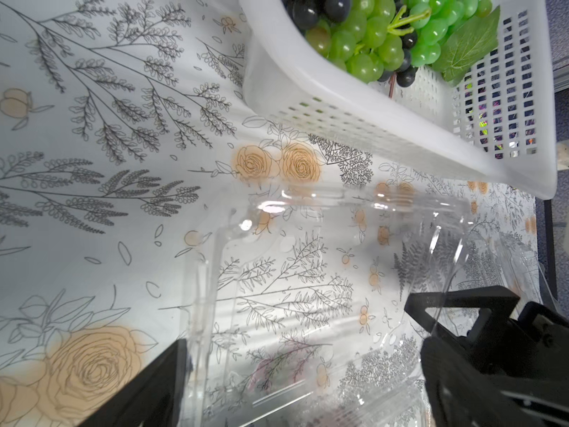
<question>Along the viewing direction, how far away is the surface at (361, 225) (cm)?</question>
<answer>23.1 centimetres</answer>
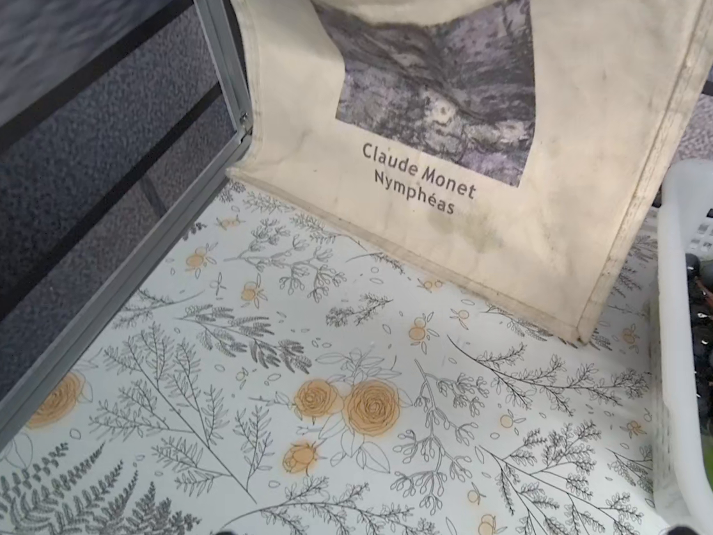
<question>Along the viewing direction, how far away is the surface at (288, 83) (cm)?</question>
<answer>39.9 centimetres</answer>
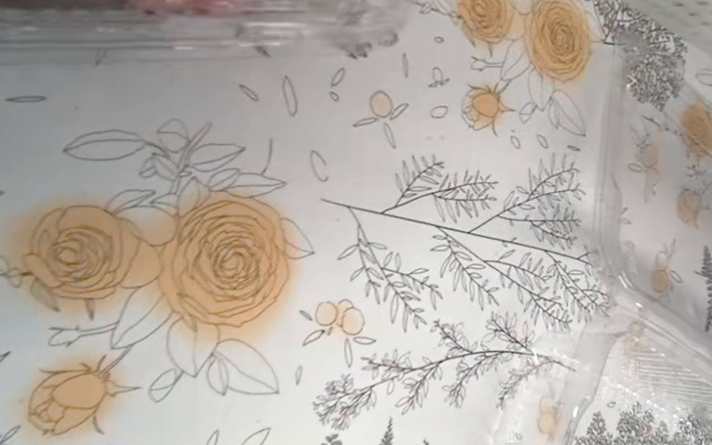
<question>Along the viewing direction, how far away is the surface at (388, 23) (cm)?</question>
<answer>23.3 centimetres</answer>
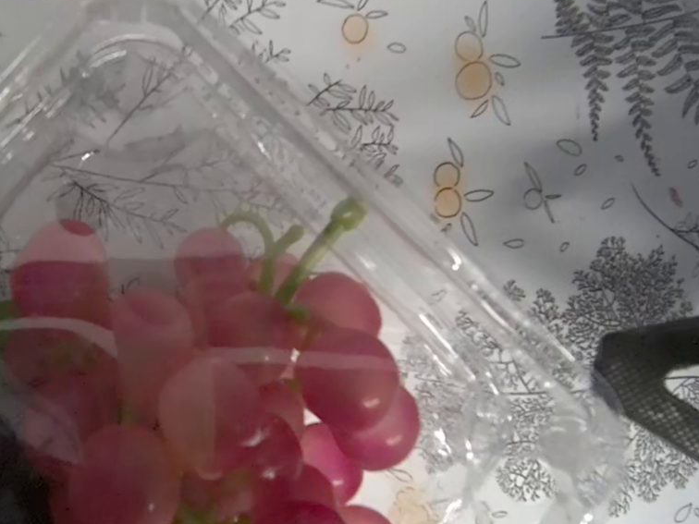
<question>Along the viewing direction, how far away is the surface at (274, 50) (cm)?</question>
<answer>18.5 centimetres</answer>
